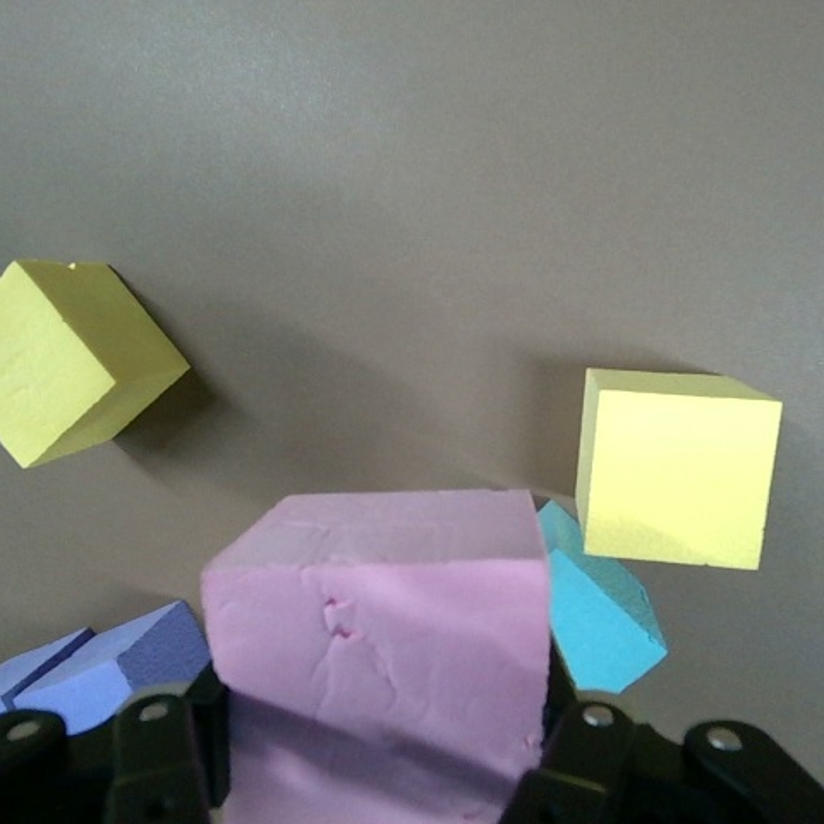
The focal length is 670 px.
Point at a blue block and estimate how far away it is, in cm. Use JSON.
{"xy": [606, 627], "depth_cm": 24.7}
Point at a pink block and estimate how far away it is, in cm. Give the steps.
Pixel: (376, 622)
Opposite edges: (215, 662), (546, 655)
Size in the image = √((546 − 215)² + (662 − 655)²) = 331 px
True size ≈ 6.0 cm
Depth = focal length × true size ÷ size in the image = 670 × 6.0 ÷ 331 = 12.1 cm
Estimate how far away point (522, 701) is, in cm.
11.5
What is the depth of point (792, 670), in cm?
29.8
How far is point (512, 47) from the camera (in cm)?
26.8
